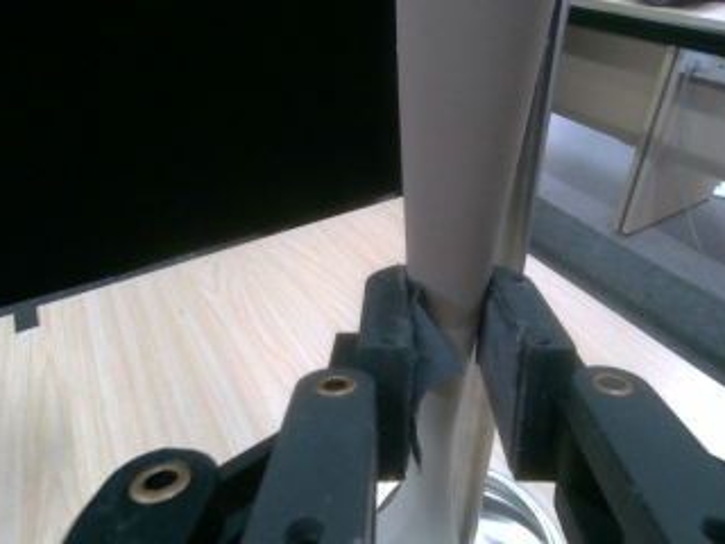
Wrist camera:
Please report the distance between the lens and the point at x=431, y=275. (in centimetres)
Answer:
9.0 centimetres
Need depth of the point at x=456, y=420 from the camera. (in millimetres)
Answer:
99 millimetres
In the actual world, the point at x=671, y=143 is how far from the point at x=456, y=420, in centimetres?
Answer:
176.1 centimetres
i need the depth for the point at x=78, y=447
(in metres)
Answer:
0.419 metres
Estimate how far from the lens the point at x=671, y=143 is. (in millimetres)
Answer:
1500 millimetres
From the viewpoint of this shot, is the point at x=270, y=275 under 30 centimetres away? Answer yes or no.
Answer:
no
